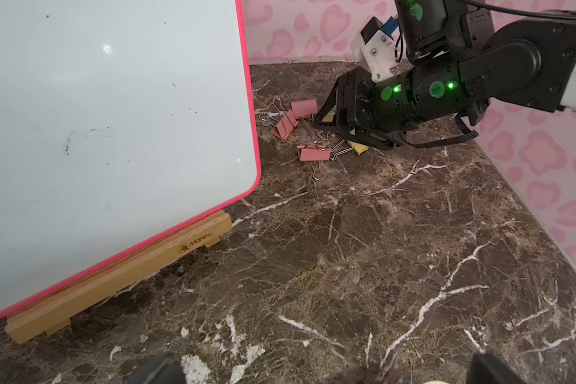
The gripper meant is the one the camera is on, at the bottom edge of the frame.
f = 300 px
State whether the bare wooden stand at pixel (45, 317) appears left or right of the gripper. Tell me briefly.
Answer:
For the bare wooden stand, it's left.
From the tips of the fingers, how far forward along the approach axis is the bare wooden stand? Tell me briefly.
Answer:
114 mm.
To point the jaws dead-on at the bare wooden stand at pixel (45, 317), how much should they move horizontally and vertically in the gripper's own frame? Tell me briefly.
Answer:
Go 226 mm to the left and 103 mm down.
